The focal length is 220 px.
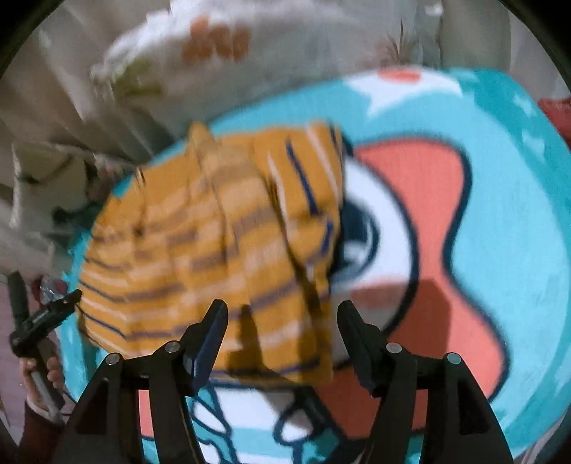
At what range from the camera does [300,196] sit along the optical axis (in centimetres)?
15.4

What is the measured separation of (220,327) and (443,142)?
229 millimetres

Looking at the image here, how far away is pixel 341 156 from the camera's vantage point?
0.185 m

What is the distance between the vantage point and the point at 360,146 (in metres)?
0.180

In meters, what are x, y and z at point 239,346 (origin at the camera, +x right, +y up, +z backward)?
(-0.032, -0.074, -0.148)

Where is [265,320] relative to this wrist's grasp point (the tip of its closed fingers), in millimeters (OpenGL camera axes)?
(-11, -10, -3)

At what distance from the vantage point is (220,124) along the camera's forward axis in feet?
0.909

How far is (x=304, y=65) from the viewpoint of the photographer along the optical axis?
0.655 ft

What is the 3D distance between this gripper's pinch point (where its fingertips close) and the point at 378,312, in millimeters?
65

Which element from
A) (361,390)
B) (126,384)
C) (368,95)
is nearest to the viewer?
(126,384)

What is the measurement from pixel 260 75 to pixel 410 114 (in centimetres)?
18.0

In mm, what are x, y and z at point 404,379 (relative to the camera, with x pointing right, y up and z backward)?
(41, -44, -54)

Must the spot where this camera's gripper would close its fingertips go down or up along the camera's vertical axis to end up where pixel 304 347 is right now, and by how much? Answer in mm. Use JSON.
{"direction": "down", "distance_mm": 25}

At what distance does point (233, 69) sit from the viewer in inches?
7.61

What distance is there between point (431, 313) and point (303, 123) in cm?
22.1

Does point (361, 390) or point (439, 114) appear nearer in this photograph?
point (361, 390)

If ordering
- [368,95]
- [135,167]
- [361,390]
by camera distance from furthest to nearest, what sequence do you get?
[135,167] → [368,95] → [361,390]

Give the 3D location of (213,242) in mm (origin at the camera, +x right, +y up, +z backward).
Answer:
(-61, 3, -189)

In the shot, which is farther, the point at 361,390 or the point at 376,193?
the point at 376,193

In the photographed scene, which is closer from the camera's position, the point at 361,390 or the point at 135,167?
the point at 361,390

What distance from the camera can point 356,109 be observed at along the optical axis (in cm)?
19.6

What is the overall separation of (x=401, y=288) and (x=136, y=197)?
361 mm

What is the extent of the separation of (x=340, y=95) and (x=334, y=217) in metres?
0.172

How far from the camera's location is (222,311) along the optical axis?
10.3cm

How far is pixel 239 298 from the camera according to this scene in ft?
0.541

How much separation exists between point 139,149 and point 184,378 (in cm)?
45.0

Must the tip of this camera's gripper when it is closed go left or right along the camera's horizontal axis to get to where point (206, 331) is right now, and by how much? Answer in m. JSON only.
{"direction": "left", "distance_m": 0.034}
